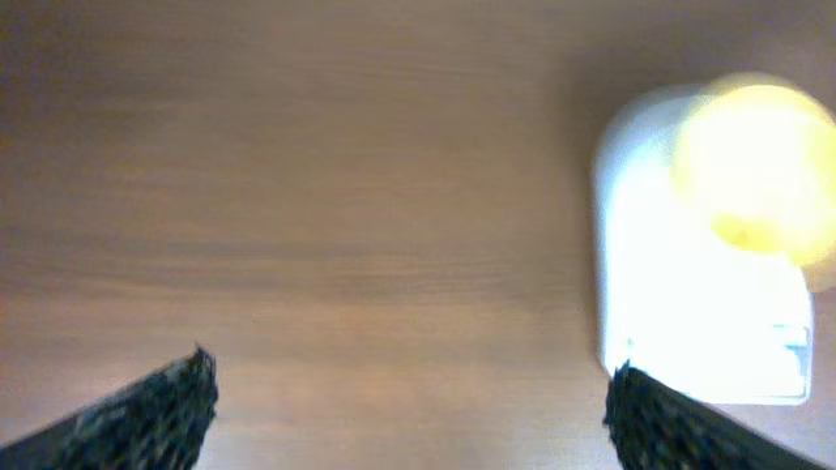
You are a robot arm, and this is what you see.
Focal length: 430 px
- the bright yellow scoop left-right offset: Right 25.2 centimetres
